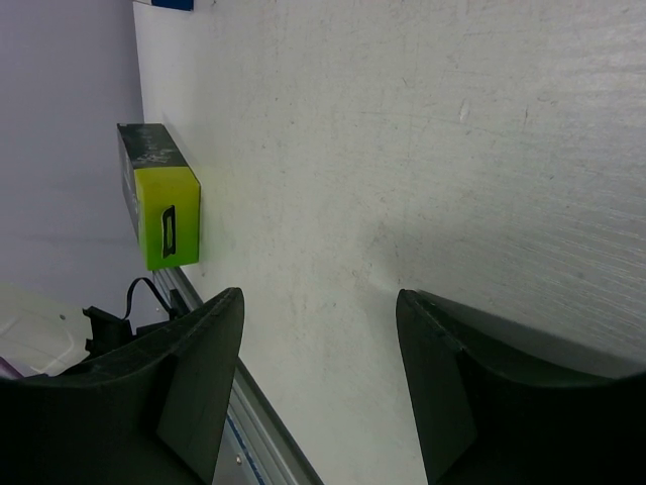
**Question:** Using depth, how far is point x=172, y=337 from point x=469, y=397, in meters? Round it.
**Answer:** The distance from point x=172, y=337 to point x=469, y=397 is 0.07 m.

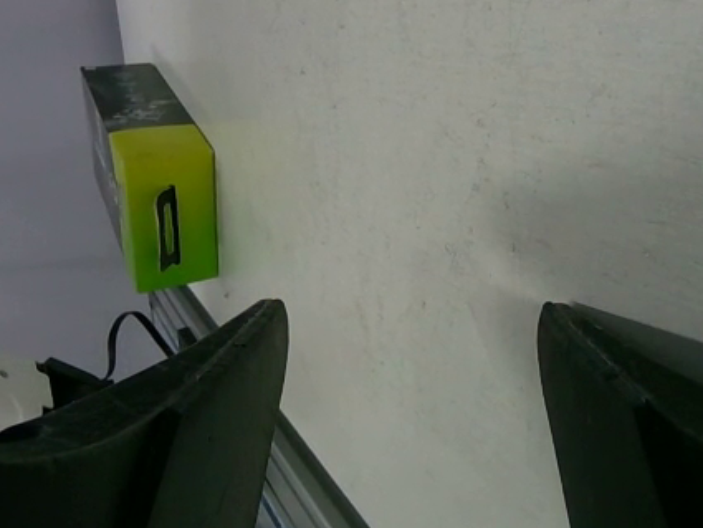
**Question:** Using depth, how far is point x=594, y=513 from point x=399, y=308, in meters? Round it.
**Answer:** The distance from point x=594, y=513 to point x=399, y=308 is 0.13 m.

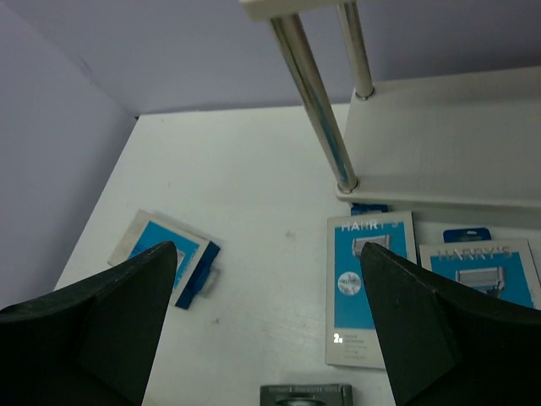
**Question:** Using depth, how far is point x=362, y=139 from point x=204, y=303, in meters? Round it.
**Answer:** The distance from point x=362, y=139 to point x=204, y=303 is 0.35 m.

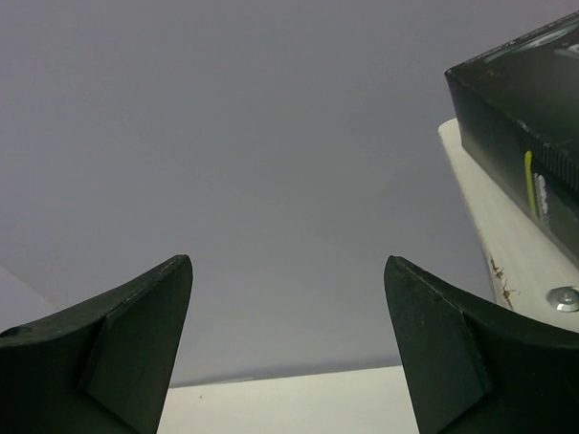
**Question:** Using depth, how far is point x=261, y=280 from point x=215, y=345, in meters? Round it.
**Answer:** The distance from point x=261, y=280 to point x=215, y=345 is 0.18 m.

